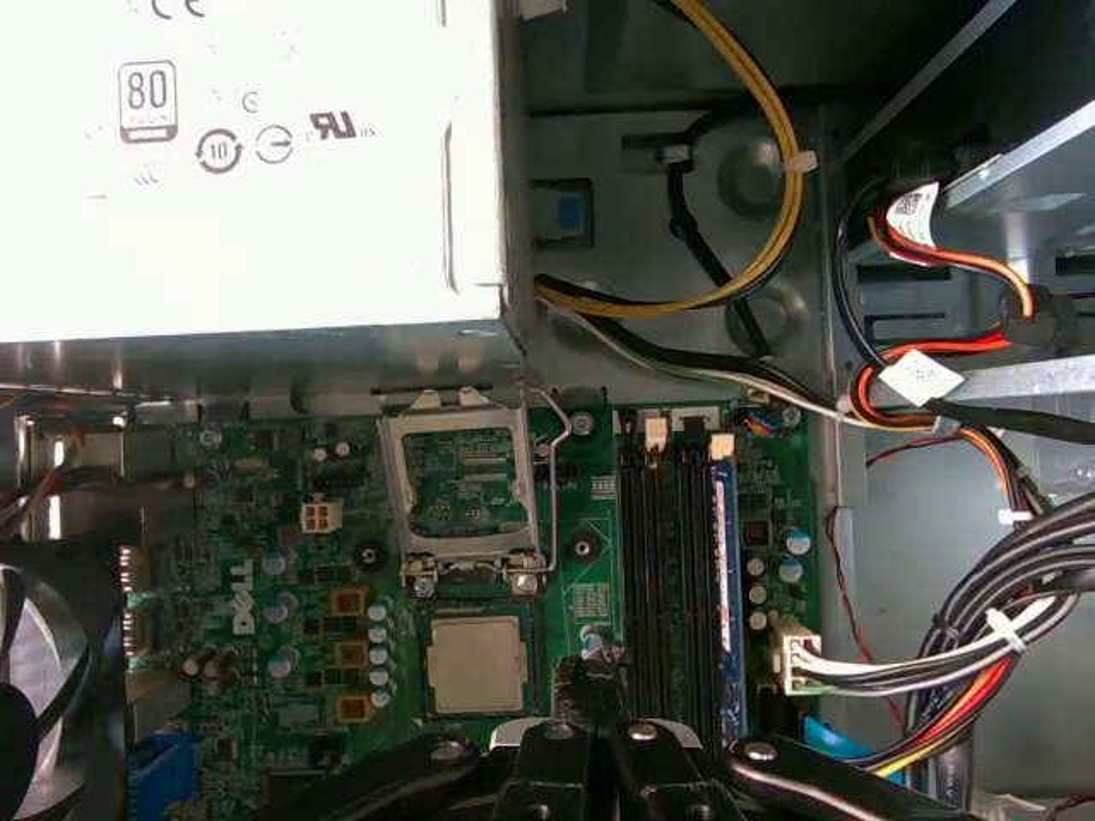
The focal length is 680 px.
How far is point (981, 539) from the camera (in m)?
0.25
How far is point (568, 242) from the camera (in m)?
0.25
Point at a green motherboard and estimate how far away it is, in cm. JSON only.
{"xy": [320, 654], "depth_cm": 23.9}
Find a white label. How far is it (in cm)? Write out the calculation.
Location: (917, 377)
Opposite edges: (894, 364), (945, 394)
Apparent span = √((945 - 894)² + (394 - 364)²) = 59 px
True span ≈ 1.4 cm
Depth = focal length × true span / apparent span = 680 × 1.4 / 59 = 16.1 cm
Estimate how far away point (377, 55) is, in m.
0.10
